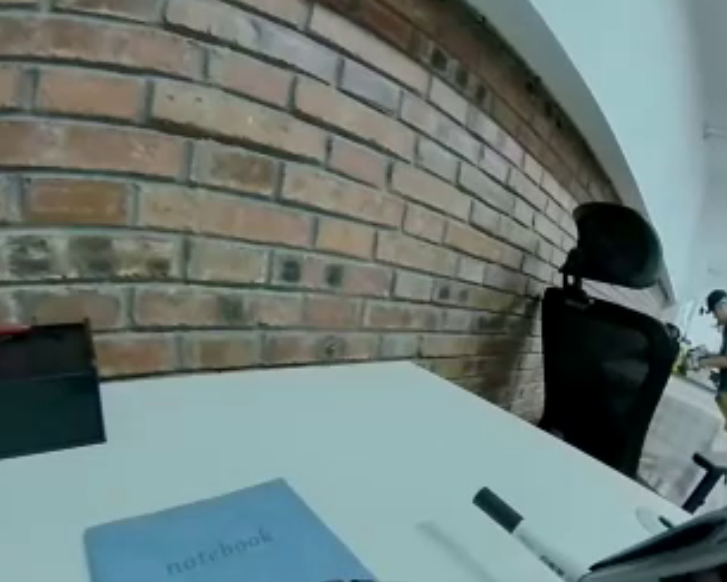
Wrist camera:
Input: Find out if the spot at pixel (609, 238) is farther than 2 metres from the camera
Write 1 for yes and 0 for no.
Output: 0
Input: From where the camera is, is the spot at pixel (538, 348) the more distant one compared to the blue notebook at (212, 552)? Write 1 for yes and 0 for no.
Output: 1
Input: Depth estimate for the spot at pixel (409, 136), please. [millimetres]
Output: Approx. 625 millimetres
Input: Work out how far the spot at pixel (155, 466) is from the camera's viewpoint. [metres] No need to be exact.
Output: Approx. 0.24 metres
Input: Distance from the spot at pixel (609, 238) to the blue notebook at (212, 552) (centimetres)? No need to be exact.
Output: Approx. 95 centimetres
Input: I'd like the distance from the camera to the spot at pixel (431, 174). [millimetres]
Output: Approx. 675 millimetres
